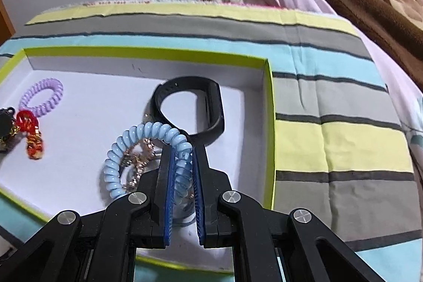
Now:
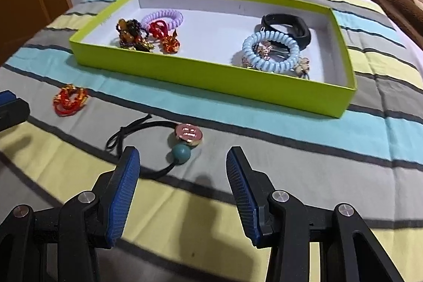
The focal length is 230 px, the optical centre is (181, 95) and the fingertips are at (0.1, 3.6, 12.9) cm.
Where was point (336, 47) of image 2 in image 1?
[265, 130]
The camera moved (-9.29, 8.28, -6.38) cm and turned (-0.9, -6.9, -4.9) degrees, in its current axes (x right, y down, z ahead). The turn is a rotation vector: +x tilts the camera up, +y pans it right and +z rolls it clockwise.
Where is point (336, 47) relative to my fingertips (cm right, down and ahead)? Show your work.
Same point in image 1: (265, 130)
Lens distortion: too large to triangulate
Depth by eye: about 19.6 cm
Right of the camera: about 16.2 cm
Down from the camera: about -4.9 cm
Offset = (right, down, depth) - fingertips = (16.2, -4.9, 19.6) - (0.1, 3.6, 12.9) = (16.1, -8.5, 6.7) cm
Between the fingers? no
